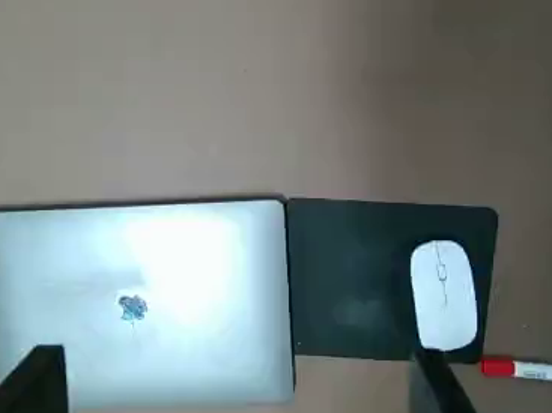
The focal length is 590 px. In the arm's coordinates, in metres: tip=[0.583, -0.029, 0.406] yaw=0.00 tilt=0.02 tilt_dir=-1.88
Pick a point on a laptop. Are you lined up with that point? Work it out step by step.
Laptop: pixel (161, 298)
Where the gripper would land: (274, 155)
Error right in the image ≈ -0.112 m
Error up in the image ≈ -0.141 m
Image right, in the arm's axes = (cos(yaw), sin(yaw)) = (cos(0.00), sin(0.00)) = (1.000, 0.000)
Image up, in the arm's axes = (-sin(yaw), cos(yaw)) = (0.000, 1.000)
Move = error right * image right + error up * image up = -0.112 * (1.000, 0.000) + (-0.141) * (0.000, 1.000) = (-0.112, -0.141) m
Target = tip + move = (0.583, -0.029) + (-0.112, -0.141) = (0.471, -0.170) m
Distance to move = sqrt((-0.112)^2 + (-0.141)^2) = 0.180 m
Lined up (within 0.02 m)? 0.180 >= 0.02, so no
